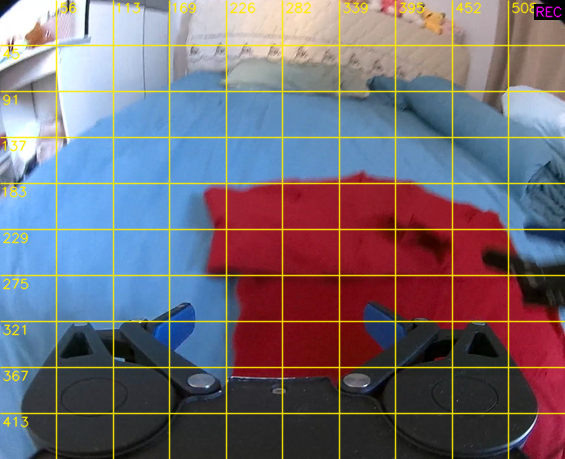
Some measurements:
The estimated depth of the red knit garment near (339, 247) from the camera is 25.6 cm.
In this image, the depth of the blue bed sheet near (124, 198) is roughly 29.9 cm.
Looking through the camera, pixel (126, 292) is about 19.5 cm away.
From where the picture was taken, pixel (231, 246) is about 24.3 cm away.
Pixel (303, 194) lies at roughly 32.8 cm from the camera.
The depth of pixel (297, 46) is 112.0 cm.
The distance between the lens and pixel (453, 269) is 24.9 cm.
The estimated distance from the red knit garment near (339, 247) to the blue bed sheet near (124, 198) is 27.6 cm.
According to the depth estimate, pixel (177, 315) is 11.4 cm from the camera.
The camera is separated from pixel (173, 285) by 20.8 cm.
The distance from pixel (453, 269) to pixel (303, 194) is 20.8 cm.
